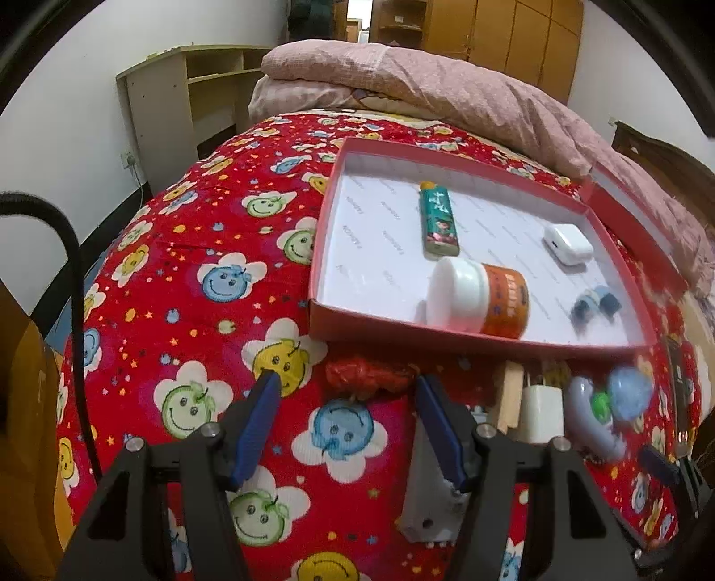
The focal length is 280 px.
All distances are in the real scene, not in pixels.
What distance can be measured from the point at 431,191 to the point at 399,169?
0.132ft

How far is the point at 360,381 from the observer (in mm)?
112

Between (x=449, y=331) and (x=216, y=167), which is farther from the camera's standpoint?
(x=216, y=167)

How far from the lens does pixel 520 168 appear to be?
0.363 meters

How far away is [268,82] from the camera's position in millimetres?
535

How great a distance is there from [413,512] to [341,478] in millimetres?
34

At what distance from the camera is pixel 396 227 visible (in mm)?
181

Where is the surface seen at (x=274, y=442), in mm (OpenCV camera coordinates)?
(-31, 59, 106)

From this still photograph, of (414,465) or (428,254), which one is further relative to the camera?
(428,254)

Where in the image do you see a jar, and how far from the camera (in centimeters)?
(478, 300), 10.6 centimeters

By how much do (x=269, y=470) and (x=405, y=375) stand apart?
7.4 cm

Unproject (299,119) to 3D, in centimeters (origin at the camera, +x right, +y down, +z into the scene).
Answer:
(-8.1, -32.2, 39.1)

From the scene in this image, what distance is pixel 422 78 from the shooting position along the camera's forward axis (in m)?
0.482

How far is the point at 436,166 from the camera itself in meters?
0.210

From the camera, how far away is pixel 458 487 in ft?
0.201

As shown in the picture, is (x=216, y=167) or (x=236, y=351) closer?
(x=236, y=351)

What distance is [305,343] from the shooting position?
0.431 feet

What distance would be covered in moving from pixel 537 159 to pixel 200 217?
77.9 cm
